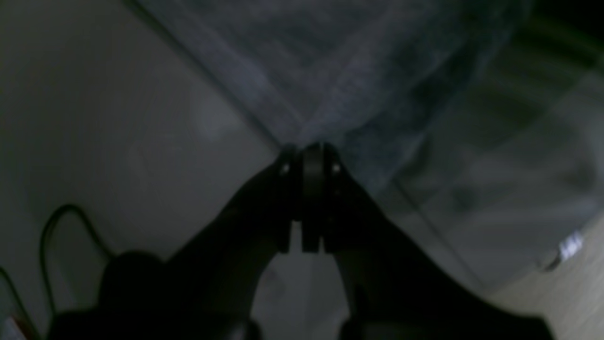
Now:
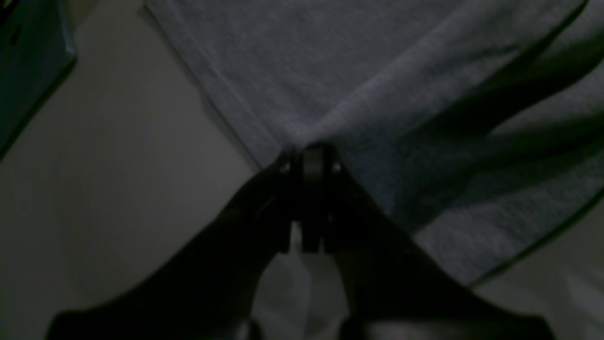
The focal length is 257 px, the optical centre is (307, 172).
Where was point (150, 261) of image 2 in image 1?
[58, 132]
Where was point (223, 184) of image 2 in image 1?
[105, 34]
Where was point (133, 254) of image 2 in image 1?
[41, 131]
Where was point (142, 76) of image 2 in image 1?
out of view
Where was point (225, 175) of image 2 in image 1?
[105, 25]
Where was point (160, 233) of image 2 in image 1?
[60, 103]
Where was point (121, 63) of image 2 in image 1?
out of view
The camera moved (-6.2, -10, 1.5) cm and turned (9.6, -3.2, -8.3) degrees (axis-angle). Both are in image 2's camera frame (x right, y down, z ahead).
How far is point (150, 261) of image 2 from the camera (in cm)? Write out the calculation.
Same point in image 1: (58, 132)
Lens distortion: small
Corrected for the turn = (58, 132) rotated by (-9.6, 3.2, 8.3) degrees = (94, 144)
Parallax in y = 144 - 261 = -117 px
Pixels from centre = 144 - 172 = -28 px
Depth = (focal length * move down - pixels from centre * move ahead) / parallax = (257 * (-10) - (-28) * 1.5) / (-117) = (-2570 - (-42)) / (-117) = -2528 / (-117) = 21.6 cm
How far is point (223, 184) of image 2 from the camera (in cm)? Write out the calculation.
Same point in image 1: (105, 34)
Lens distortion: small
Corrected for the turn = (105, 34) rotated by (-9.6, 3.2, 8.3) degrees = (158, 66)
Parallax in y = 66 - 184 = -118 px
Pixels from centre = 66 - 172 = -106 px
Depth = (focal length * move down - pixels from centre * move ahead) / parallax = (257 * (-10) - (-106) * 1.5) / (-118) = (-2570 - (-159)) / (-118) = -2411 / (-118) = 20.4 cm
